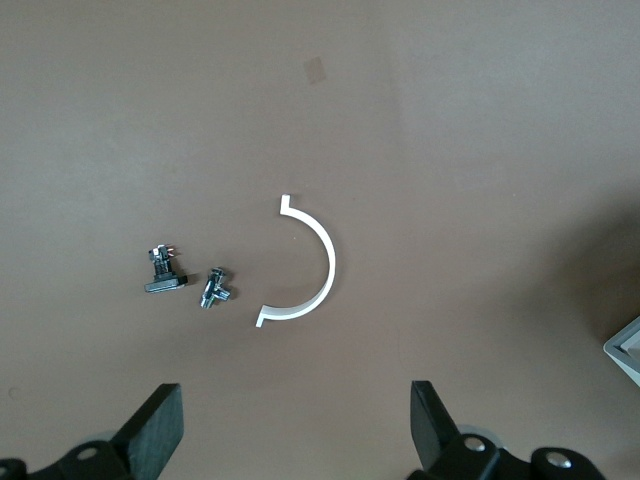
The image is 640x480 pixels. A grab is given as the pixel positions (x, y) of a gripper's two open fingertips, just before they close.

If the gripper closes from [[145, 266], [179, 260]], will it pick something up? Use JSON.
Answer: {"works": true}

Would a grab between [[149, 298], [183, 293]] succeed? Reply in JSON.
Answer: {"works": false, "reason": "misses"}

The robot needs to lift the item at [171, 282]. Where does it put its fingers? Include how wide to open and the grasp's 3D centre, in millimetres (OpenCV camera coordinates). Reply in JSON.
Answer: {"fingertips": [[151, 245], [184, 290]], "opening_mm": 80, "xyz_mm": [-224, 34, 558]}

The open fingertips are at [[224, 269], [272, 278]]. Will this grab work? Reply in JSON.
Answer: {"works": false, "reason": "misses"}

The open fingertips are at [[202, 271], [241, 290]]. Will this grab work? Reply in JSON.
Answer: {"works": true}

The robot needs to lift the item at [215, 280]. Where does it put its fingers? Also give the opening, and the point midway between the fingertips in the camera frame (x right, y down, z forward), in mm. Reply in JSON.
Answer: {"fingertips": [[200, 283], [237, 295]], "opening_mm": 56, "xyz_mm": [-151, 66, 563]}

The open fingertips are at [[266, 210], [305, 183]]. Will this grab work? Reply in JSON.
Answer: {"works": false, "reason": "off_balance"}

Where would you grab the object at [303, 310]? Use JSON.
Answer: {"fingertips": [[320, 272], [340, 277]]}

